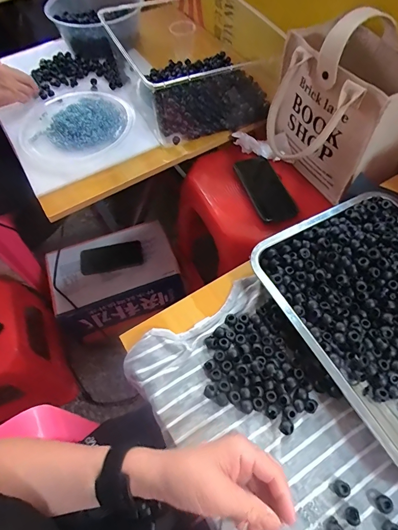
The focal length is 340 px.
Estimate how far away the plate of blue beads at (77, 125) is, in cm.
72.2
